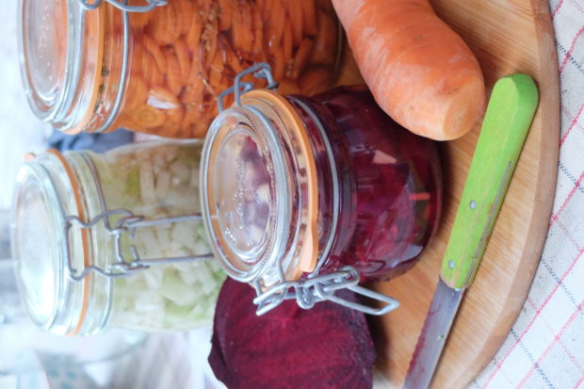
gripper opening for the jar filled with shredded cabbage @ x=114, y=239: 4.7 inches.
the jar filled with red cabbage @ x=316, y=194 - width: 4.2 inches.
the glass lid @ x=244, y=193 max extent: 3.5 inches.
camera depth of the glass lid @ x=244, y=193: 20.8 inches.
